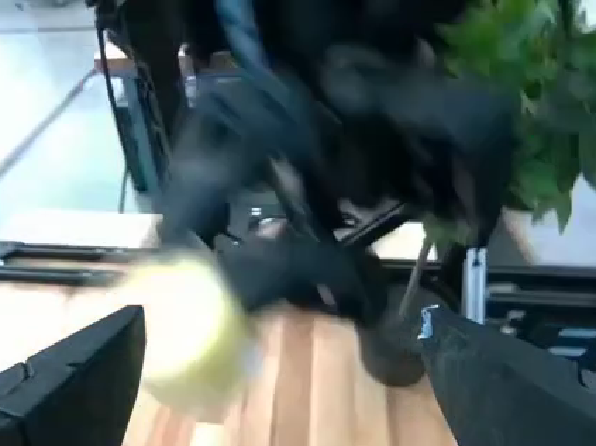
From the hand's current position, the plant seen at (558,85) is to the right.
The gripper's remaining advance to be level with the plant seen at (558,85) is twenty centimetres.
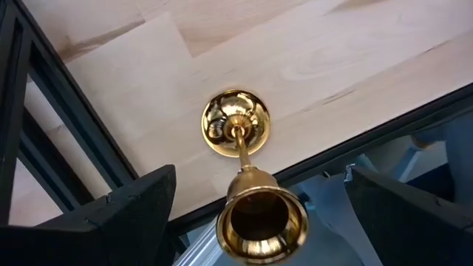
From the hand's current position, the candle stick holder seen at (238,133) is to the left.
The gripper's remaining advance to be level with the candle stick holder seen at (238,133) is ten centimetres.
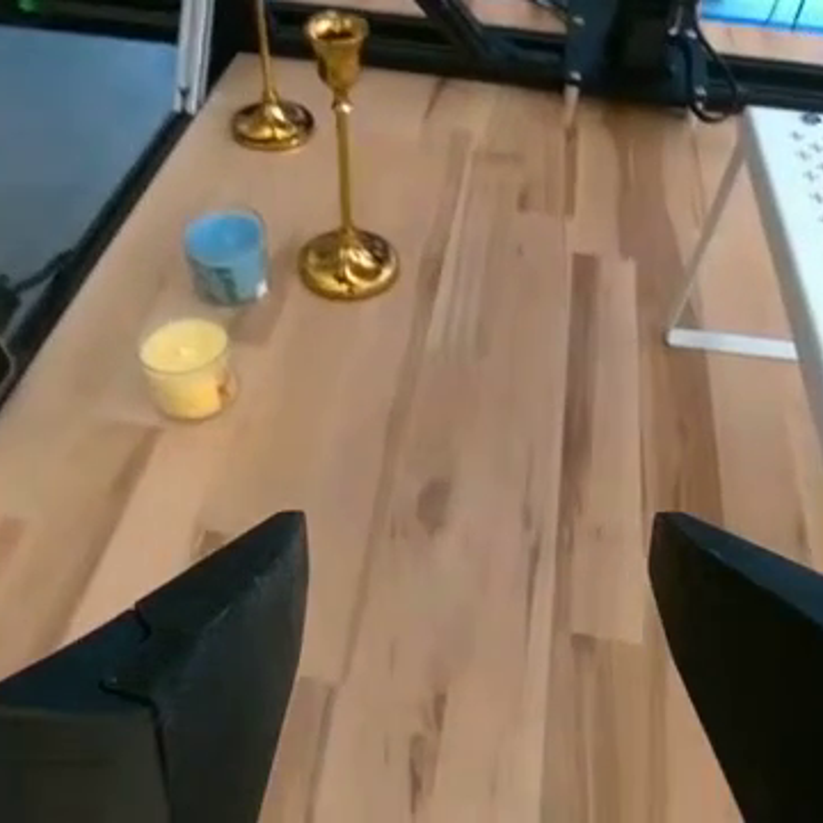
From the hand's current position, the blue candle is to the left.
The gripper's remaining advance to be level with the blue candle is thirty-six centimetres.
